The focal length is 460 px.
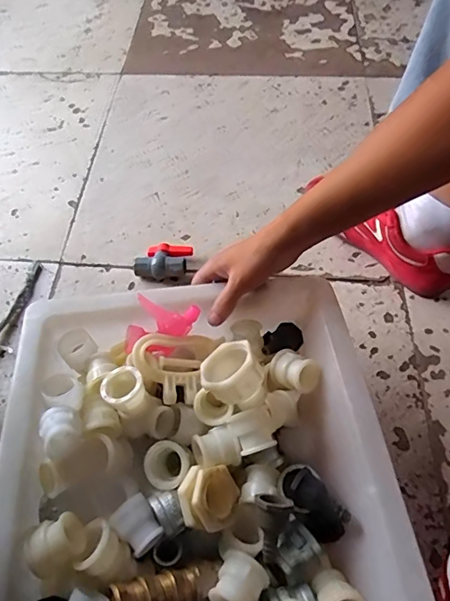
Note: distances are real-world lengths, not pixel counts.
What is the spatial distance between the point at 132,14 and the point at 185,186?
1.947ft

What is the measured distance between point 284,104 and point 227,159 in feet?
0.613

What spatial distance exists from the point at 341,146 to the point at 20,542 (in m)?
0.752

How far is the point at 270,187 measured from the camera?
769 mm

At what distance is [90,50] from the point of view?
38.85 inches

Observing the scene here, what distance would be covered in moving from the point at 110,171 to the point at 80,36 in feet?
1.522

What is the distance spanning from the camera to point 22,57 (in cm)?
97.0

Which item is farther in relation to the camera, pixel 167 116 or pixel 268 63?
pixel 268 63

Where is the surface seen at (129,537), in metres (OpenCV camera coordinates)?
(-0.087, 0.209, 0.406)

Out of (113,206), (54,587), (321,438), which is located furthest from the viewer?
(113,206)

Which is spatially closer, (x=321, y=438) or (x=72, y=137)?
(x=321, y=438)

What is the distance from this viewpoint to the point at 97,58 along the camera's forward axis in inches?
38.18

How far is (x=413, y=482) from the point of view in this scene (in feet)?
1.747

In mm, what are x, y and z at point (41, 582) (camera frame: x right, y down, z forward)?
(-156, 237, 379)

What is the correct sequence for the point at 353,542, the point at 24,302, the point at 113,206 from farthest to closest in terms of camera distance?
the point at 113,206
the point at 24,302
the point at 353,542

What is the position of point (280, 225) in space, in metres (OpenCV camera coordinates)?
(0.054, -0.077, 0.465)

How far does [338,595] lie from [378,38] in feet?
3.434

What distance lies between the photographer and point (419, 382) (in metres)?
0.594

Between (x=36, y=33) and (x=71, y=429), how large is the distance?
3.276 feet

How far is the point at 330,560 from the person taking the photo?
1.431 ft

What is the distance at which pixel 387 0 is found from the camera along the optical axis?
43.39 inches

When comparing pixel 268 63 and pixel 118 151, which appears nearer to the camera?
pixel 118 151

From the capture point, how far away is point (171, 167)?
0.787 metres
